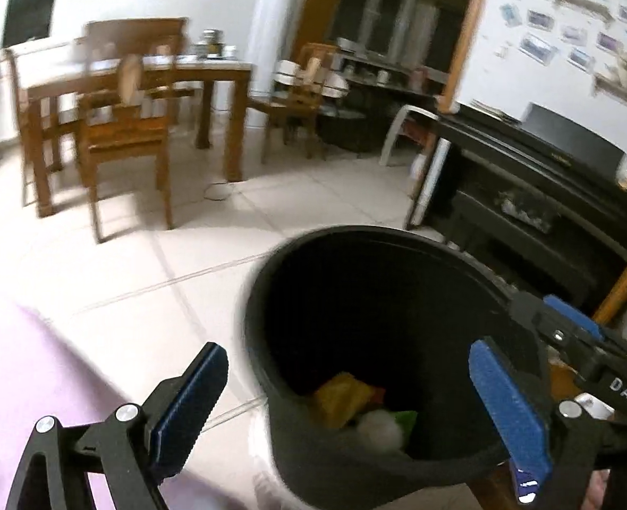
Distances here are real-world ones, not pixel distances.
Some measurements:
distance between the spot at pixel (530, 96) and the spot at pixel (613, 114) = 57 centimeters
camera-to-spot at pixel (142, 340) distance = 103 centimeters
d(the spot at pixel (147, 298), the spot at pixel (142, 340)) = 22 centimeters
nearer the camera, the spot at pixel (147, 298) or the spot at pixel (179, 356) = the spot at pixel (179, 356)
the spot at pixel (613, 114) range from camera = 113 centimeters
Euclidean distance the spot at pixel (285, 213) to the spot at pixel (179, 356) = 113 centimeters
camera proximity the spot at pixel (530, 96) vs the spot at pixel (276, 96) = the spot at pixel (530, 96)
